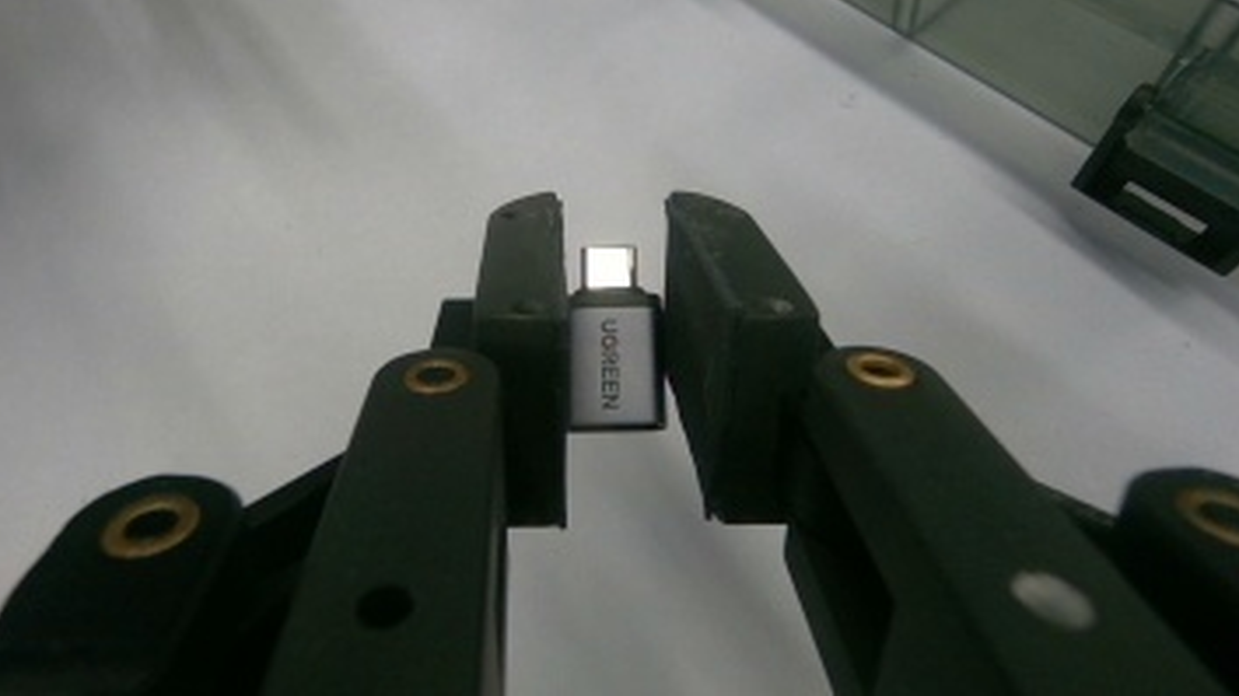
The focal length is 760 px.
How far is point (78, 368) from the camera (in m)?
0.18
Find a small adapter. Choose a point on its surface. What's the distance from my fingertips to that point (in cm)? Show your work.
Where the fingertips would meet: at (619, 320), depth ≈ 11.2 cm
Small adapter: at (614, 309), depth ≈ 9.1 cm
Forward = object depth - fingertip depth = 9.1 - 11.2 = -2.1 cm
Right of the fingertips ≈ -0.2 cm
Down from the fingertips ≈ -0.3 cm
Distance = √(forward² + right² + down²) = √((-2.1)² + (-0.2)² + (-0.3)²) = 2.1 cm
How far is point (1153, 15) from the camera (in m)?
0.11
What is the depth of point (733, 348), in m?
0.07
